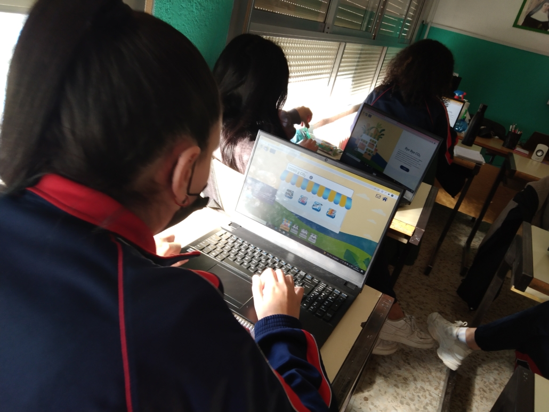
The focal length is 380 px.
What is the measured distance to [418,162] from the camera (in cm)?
163

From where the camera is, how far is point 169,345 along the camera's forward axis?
44 centimetres

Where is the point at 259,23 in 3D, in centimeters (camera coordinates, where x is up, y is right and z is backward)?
(78, -6, -161)

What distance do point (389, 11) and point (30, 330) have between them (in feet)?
13.1

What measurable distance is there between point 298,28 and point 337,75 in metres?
1.01

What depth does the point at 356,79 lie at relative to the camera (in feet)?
11.7

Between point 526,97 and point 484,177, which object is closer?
point 484,177

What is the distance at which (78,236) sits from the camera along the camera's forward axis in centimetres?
46

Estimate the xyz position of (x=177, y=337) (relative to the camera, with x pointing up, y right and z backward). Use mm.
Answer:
(-157, -116, -452)

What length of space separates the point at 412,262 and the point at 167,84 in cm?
182

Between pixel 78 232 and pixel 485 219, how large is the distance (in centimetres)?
335

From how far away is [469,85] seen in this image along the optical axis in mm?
4766

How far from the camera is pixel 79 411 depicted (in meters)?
0.41

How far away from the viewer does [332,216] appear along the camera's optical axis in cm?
104

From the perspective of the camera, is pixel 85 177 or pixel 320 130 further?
pixel 320 130

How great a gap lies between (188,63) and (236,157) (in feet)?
2.78

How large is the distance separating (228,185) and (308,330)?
0.55 metres

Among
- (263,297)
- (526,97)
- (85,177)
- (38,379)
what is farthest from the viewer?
(526,97)

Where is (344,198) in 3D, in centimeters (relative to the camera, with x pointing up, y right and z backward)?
(2, 19, -103)

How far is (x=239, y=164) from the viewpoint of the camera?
1.37m

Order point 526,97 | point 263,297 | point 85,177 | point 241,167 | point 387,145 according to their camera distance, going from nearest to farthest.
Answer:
1. point 85,177
2. point 263,297
3. point 241,167
4. point 387,145
5. point 526,97

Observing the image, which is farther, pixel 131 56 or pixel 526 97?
pixel 526 97

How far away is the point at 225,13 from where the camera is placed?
1383 millimetres
